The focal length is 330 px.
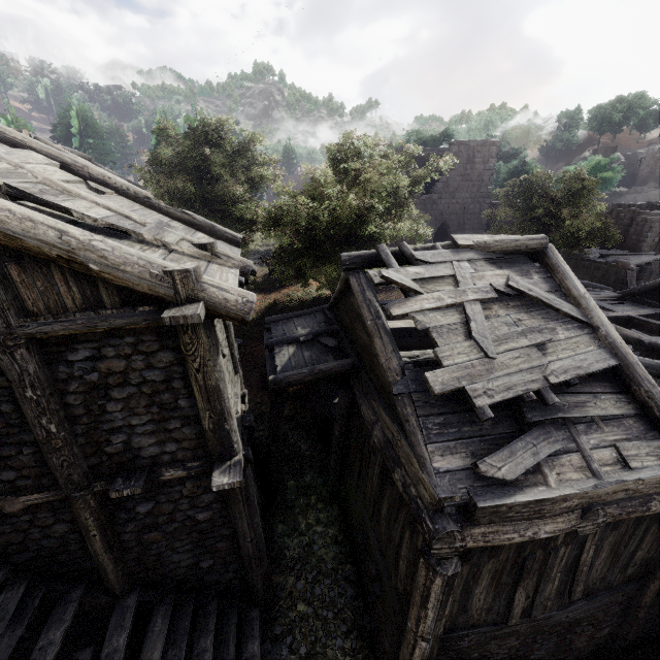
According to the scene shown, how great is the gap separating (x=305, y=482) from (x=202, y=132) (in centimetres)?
1753

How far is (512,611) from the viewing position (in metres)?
5.72

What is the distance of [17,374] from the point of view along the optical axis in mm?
4645

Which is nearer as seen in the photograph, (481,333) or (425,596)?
(425,596)

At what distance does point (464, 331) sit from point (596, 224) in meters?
19.4

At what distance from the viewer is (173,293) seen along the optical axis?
473cm

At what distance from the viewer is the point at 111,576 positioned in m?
6.23

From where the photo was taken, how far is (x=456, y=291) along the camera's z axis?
668 cm

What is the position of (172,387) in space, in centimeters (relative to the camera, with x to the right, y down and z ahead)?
(-256, 93, 538)

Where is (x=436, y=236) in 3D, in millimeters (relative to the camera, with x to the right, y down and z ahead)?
(10835, -9474, 33500)

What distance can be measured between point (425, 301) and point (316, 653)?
8060 mm

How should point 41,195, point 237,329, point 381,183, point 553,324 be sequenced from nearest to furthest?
point 41,195 → point 553,324 → point 381,183 → point 237,329

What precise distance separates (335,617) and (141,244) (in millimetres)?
9161

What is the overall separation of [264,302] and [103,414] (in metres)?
15.2

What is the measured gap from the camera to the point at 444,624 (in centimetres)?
567

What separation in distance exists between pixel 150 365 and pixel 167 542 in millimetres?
3831

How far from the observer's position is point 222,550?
22.8 feet

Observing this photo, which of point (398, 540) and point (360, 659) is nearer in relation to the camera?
point (398, 540)

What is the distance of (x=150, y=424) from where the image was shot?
550 cm

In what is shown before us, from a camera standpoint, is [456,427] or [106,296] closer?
[106,296]

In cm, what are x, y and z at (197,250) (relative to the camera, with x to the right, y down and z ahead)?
(-271, -163, 674)

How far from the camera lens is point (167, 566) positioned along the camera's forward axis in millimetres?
6730

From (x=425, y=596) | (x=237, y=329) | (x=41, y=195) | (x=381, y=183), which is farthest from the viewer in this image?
(x=237, y=329)
